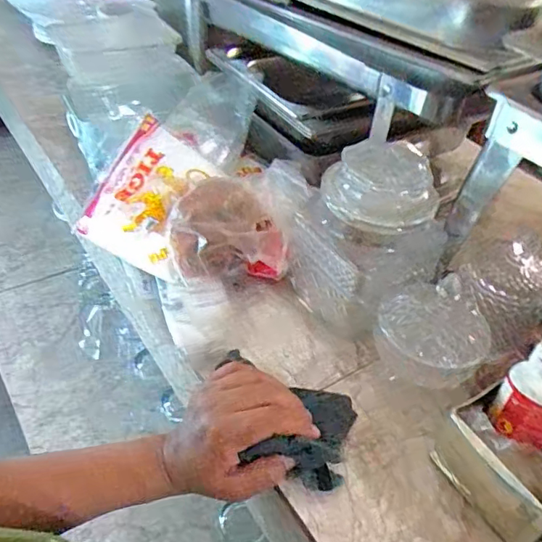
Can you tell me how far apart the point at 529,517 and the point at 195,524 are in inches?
16.94

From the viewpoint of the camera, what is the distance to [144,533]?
638 millimetres

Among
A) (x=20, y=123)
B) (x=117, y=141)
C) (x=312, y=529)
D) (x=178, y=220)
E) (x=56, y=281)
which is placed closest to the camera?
(x=312, y=529)

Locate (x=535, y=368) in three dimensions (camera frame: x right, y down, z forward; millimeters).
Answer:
(189, 70, 372)

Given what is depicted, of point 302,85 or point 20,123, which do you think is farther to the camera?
point 20,123

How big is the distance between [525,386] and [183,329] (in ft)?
0.925

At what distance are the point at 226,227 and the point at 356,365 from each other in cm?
18.2

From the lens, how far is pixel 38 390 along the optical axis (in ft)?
2.541

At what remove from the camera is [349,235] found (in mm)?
457

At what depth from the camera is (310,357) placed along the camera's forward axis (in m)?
0.484

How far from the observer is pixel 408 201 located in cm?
43.8

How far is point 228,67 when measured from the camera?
2.335 ft

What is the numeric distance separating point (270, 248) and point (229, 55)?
0.354 m

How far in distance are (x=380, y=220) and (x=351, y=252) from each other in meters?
0.038

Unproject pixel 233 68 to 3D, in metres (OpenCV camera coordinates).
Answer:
(-0.050, -0.274, 0.709)

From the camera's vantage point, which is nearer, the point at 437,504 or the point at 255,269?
the point at 437,504

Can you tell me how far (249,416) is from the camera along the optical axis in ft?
1.270

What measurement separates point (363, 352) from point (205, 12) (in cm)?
53.4

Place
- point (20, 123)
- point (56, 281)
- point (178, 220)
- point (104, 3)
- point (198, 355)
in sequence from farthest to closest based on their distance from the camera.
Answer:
point (104, 3)
point (56, 281)
point (20, 123)
point (178, 220)
point (198, 355)

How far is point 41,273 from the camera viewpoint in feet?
3.157

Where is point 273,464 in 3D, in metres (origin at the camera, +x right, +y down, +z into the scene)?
(0.002, 0.146, 0.387)

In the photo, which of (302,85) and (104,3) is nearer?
(302,85)

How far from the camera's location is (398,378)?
0.466 meters
